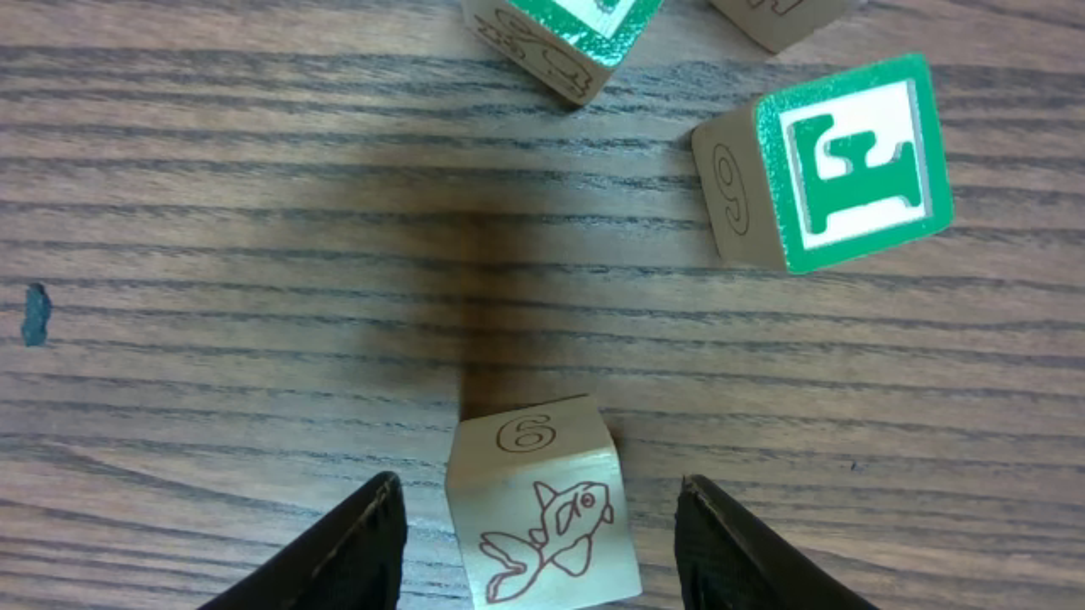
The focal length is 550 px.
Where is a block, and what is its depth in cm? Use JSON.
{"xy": [823, 160], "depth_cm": 8.7}
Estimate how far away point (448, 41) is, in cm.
11.0
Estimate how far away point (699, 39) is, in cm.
11.2
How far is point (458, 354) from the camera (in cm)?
11.9
